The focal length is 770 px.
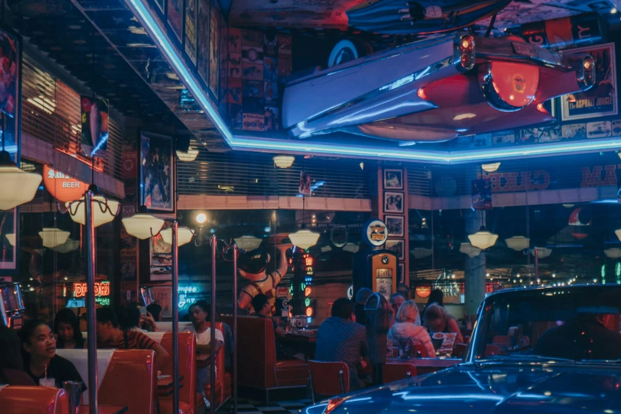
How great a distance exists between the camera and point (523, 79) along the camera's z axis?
348 inches

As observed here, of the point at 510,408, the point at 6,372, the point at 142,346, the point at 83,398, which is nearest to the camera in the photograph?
the point at 510,408

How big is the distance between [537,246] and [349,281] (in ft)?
12.5

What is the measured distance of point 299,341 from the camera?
10.8m

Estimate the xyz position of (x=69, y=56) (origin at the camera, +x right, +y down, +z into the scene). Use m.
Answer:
(-2.23, -1.39, 7.02)

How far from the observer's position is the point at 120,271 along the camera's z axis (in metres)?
10.4

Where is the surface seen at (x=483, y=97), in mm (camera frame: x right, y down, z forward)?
(1976, -1259, 9152)

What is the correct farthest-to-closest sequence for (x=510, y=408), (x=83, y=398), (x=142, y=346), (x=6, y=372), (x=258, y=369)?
1. (x=258, y=369)
2. (x=142, y=346)
3. (x=83, y=398)
4. (x=6, y=372)
5. (x=510, y=408)

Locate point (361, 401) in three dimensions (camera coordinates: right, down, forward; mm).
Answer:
(237, 920, 3631)

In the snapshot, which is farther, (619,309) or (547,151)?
(547,151)

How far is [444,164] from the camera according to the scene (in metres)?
15.2

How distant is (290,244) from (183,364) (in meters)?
7.30

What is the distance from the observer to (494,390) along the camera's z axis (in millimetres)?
3546

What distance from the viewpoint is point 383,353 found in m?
7.06

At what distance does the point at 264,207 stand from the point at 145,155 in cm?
321

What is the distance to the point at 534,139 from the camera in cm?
1380

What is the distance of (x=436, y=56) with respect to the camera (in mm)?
8685

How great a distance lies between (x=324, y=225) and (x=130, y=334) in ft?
25.7

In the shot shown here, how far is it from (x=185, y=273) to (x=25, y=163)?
20.7ft

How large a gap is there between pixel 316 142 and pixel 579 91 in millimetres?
4009

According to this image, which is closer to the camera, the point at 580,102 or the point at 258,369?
the point at 258,369

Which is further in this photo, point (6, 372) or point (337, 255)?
point (337, 255)

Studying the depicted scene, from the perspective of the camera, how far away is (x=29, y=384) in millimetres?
4133
